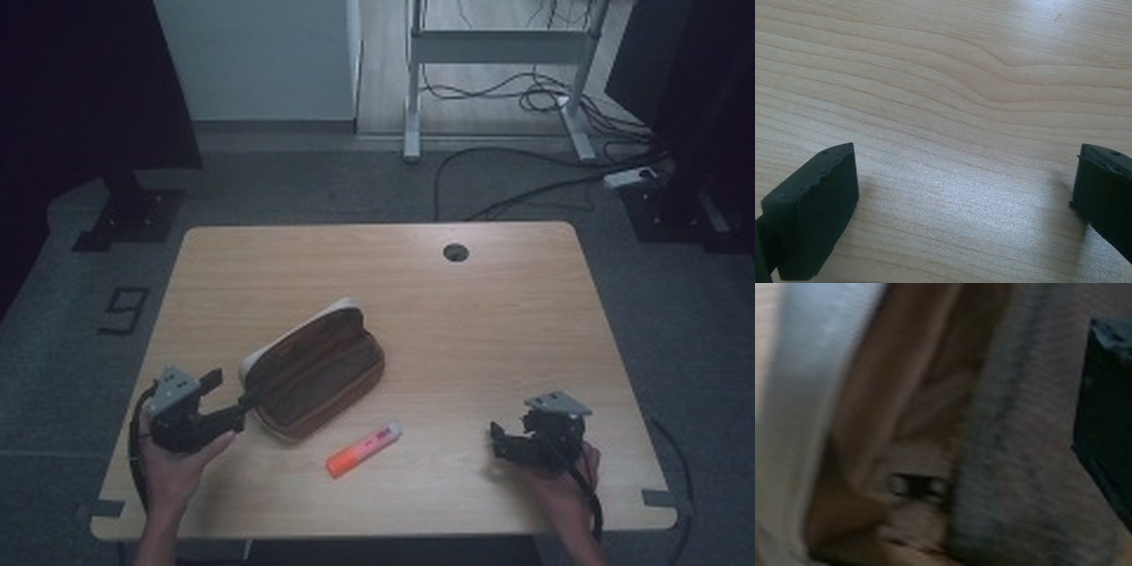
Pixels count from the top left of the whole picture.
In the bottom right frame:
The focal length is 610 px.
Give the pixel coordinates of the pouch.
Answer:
(960, 396)

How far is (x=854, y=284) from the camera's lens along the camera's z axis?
0.366 feet

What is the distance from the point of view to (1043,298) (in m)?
0.218

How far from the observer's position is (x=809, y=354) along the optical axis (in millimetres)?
113

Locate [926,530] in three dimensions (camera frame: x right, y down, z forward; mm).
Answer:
(-5, 27, 159)

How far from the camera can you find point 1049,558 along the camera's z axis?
0.522ft

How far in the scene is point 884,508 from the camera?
0.163 m

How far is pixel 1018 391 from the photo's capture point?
0.604 ft

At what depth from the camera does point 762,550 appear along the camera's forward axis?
0.184 metres

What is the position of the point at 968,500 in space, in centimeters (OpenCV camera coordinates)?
(0.5, 1.9, 15.7)

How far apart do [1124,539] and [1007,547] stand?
0.038 meters

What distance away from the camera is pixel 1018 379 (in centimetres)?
18.7
